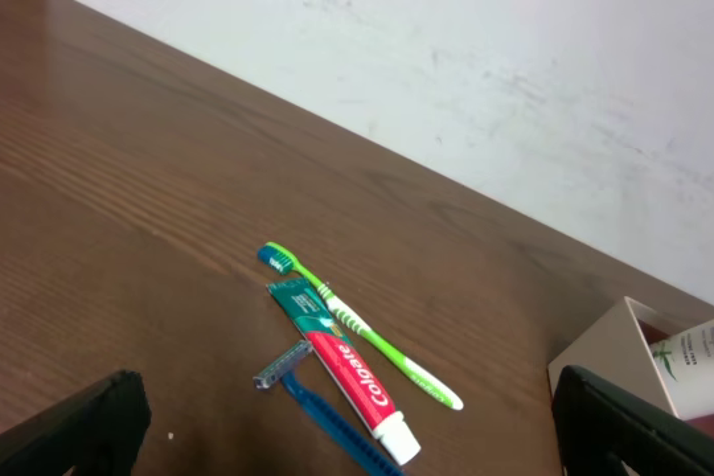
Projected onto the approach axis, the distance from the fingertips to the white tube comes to 0.131 metres.
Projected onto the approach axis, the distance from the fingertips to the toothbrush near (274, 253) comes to 0.224 metres.
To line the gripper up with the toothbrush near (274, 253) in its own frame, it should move 0.051 metres to the left and 0.084 metres down.
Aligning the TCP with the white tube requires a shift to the right.
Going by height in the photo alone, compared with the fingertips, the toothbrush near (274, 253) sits higher.
